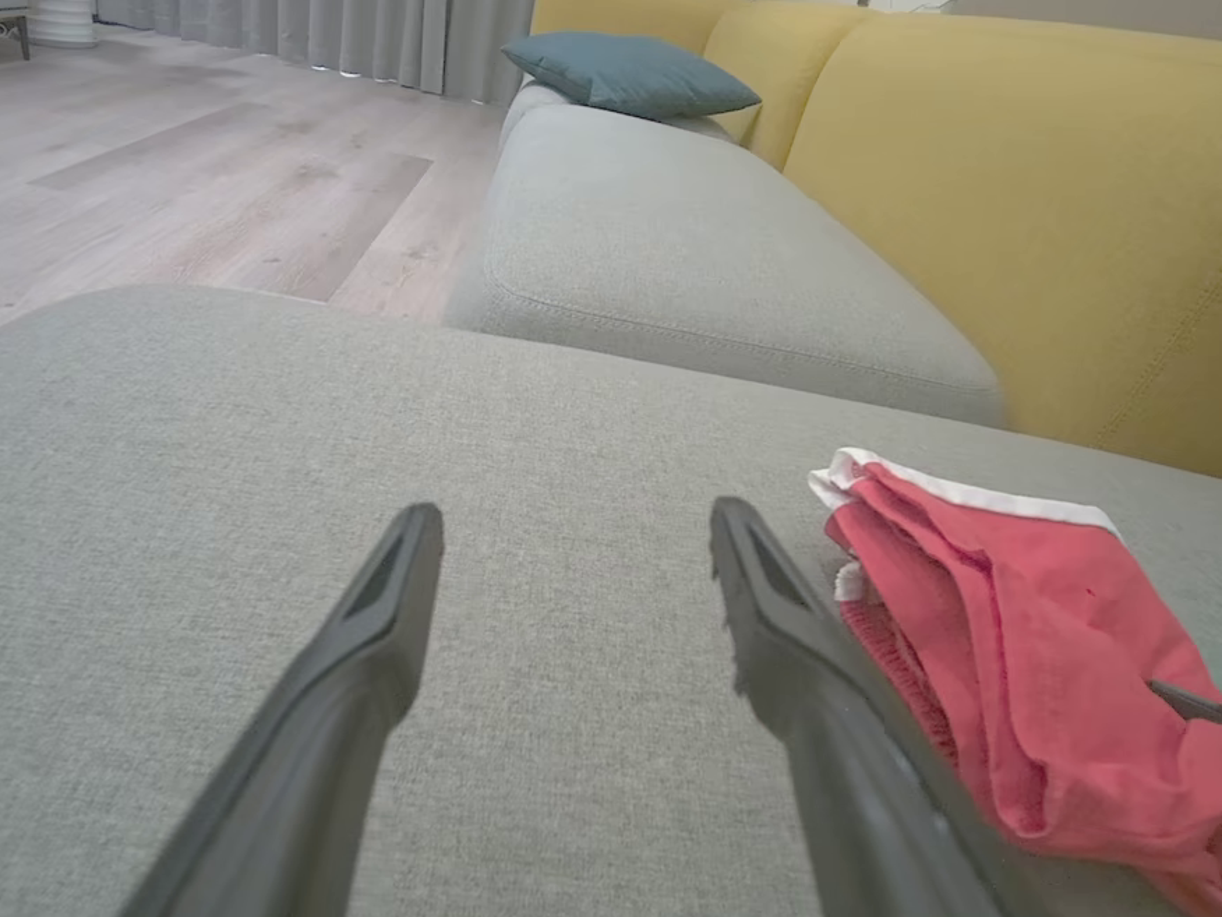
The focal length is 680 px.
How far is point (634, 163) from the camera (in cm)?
99.2
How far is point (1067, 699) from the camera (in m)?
0.184
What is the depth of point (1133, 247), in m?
0.609
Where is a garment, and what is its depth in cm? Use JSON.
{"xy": [1019, 628], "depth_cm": 19.1}
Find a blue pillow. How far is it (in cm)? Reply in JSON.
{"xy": [629, 71], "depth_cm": 154.0}
